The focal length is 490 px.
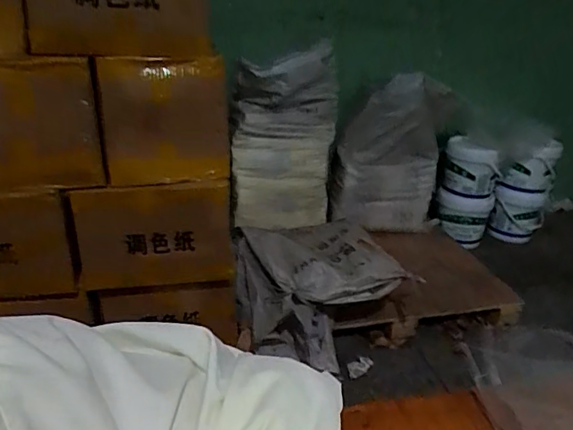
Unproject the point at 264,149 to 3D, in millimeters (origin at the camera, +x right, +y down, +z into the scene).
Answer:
(-86, -258, 1933)

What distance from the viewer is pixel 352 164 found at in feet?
6.73

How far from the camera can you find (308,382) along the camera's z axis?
310 mm

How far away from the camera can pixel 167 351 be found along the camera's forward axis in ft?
1.02

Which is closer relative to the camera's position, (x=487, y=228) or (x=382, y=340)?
(x=382, y=340)

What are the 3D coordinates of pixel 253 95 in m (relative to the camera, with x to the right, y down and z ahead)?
(-0.119, -0.423, 1.750)

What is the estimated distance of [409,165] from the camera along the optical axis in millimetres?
2085

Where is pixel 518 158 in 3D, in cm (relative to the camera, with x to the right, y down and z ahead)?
(106.4, -26.0, 225.4)

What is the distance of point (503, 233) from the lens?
2.38 m

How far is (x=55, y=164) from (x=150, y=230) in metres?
0.26

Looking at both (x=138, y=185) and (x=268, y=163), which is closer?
(x=138, y=185)

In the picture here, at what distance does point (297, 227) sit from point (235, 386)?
68.87 inches

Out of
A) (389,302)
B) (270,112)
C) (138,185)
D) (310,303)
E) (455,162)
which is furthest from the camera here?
(455,162)

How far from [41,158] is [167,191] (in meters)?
0.29

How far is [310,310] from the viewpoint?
148.1cm

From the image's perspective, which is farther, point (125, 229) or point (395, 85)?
point (395, 85)

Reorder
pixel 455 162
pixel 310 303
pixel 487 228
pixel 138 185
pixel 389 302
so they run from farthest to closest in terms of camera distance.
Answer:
pixel 487 228
pixel 455 162
pixel 389 302
pixel 310 303
pixel 138 185

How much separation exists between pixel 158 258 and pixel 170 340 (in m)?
0.99

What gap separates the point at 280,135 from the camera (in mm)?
1923

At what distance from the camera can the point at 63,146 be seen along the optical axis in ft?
3.64

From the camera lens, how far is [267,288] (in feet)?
4.77

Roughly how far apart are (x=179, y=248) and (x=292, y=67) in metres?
0.79

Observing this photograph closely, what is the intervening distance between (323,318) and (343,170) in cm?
74.3
